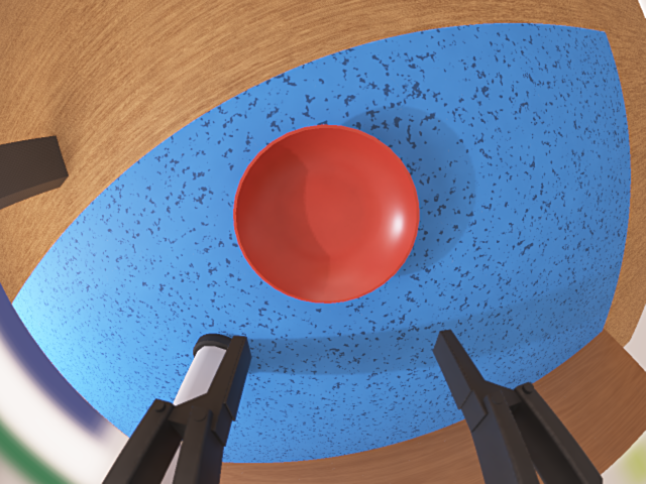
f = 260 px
What's the 3D distance the bowl located at (326, 214) to the point at (254, 287)? 132 millimetres
How far away from the viewer does the point at (315, 138) sit? 229 millimetres
What's the camera's distance to the bowl located at (326, 214)? 278 millimetres
What is the distance between the point at (249, 382) and the point at (419, 451), measured point to point? 455 millimetres
Please verify whether the lens is less than 440 millimetres from the point at (138, 169). Yes
Give the depth of the point at (254, 287) relative to the camera. 317 millimetres
